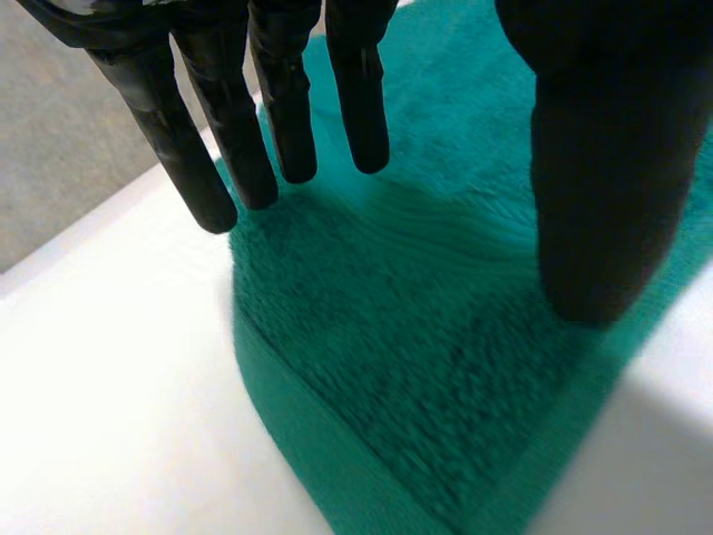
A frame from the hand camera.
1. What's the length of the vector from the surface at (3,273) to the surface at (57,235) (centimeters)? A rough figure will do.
approx 8 centimeters
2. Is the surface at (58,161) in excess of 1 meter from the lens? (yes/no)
No
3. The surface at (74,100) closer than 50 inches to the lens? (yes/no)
Yes
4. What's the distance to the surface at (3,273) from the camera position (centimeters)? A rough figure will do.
It's 54 centimeters away.
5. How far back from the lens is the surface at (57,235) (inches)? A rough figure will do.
It's about 22 inches away.
